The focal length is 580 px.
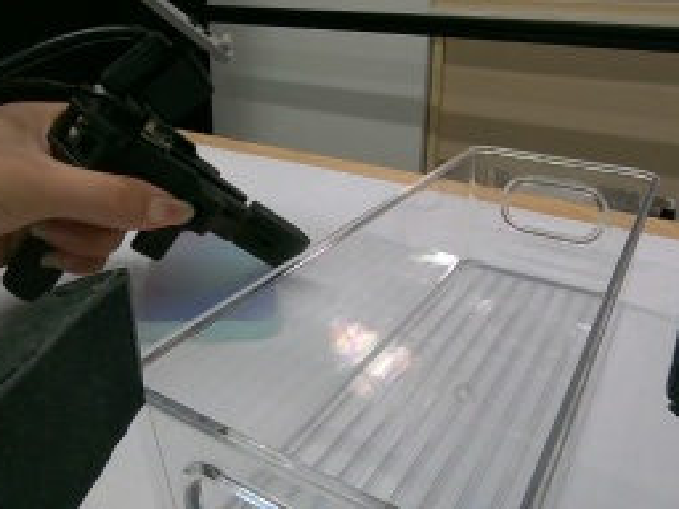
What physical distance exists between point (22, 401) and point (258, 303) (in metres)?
0.120

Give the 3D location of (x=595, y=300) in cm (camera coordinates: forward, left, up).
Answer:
(31.3, -14.1, -2.6)

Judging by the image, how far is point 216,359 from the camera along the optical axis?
0.172m

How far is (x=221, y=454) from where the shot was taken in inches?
4.81

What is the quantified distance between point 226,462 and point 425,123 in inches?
60.18

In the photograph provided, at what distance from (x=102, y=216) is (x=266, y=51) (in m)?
1.625

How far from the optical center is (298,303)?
0.204 m

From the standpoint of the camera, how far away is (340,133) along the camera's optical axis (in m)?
1.722

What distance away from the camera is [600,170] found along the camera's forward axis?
0.288 m

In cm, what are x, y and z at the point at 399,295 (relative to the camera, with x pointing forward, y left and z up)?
(28.3, -2.9, -2.0)

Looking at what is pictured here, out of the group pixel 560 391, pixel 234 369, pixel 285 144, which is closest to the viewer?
pixel 234 369

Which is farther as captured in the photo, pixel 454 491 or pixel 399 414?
pixel 399 414

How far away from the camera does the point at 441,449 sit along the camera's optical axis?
213mm

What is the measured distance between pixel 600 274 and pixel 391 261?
12.8 cm

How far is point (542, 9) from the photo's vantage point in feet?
4.271

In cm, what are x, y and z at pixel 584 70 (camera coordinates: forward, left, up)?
(133.3, -57.5, 43.2)

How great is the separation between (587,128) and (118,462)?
1409mm

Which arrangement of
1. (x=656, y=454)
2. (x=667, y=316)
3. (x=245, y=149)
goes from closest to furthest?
(x=656, y=454) < (x=667, y=316) < (x=245, y=149)

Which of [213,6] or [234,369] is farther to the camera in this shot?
[213,6]

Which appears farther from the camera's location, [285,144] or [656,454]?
[285,144]

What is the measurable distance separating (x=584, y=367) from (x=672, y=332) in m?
0.180

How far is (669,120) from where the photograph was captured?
1277 millimetres

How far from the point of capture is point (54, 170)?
0.795 feet
